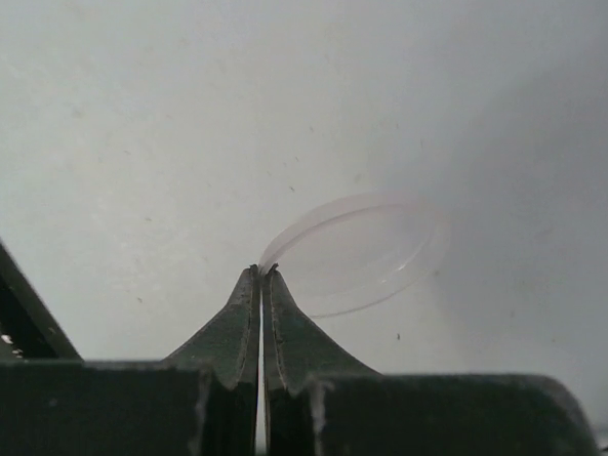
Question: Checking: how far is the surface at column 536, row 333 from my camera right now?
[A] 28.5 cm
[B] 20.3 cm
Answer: [A] 28.5 cm

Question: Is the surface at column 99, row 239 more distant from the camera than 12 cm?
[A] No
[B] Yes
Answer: [B] Yes

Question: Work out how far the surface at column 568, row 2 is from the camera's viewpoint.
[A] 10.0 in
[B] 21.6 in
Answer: [A] 10.0 in

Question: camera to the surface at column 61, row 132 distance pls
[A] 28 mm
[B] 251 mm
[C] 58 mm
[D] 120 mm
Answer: [B] 251 mm

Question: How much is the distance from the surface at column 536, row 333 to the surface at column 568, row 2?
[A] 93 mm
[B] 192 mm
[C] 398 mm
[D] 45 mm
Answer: [B] 192 mm

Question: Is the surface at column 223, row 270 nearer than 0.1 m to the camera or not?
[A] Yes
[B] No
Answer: [B] No

